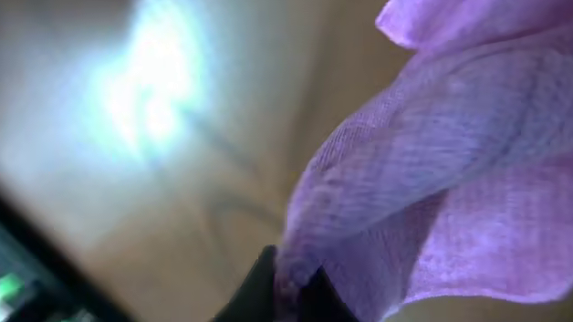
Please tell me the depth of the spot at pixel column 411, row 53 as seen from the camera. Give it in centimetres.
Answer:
17.7
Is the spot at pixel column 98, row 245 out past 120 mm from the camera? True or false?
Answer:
True
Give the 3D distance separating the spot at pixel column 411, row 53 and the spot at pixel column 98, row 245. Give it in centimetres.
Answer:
28.8
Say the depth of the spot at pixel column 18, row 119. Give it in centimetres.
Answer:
21.4
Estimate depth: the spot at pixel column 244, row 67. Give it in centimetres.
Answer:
18.9
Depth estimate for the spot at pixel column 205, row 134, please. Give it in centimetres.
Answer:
20.8
